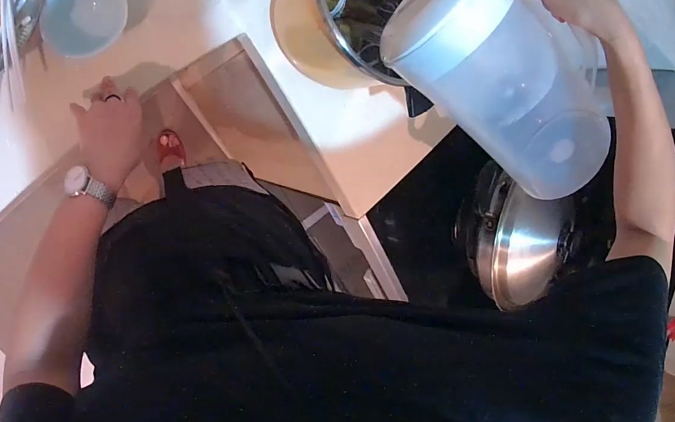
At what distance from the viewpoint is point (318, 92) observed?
567 millimetres

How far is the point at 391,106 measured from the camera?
0.650 metres

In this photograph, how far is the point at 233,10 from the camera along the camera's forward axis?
468 millimetres

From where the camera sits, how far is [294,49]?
524mm

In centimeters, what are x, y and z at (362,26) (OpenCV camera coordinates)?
(3.9, -23.9, 43.8)

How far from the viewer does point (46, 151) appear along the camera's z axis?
362 millimetres

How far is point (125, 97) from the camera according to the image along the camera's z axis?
15.10 inches

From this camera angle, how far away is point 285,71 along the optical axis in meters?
0.532

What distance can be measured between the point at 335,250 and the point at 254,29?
115.0cm

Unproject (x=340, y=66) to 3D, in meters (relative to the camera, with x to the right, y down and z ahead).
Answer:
(0.009, -0.237, 0.576)

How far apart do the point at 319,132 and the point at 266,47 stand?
6.36 inches

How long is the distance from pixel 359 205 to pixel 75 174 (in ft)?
1.547

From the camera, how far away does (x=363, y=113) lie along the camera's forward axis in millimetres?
622

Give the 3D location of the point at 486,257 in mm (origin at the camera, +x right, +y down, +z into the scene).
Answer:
(288, 90, 661)

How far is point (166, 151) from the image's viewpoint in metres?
1.148
